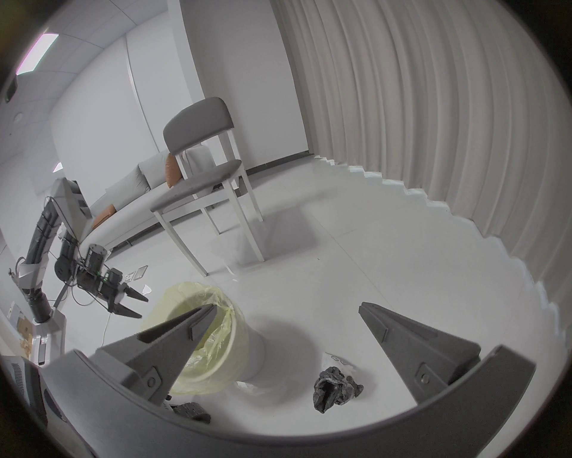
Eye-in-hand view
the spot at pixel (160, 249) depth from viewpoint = 1122 mm
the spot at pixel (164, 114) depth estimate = 1365 mm
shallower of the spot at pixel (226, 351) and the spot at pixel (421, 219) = the spot at pixel (226, 351)
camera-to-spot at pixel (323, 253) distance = 681 mm
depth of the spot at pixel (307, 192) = 1205 mm
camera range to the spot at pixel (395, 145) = 843 mm
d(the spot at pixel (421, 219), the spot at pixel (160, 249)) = 1900 mm
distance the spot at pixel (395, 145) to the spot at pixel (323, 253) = 920 mm
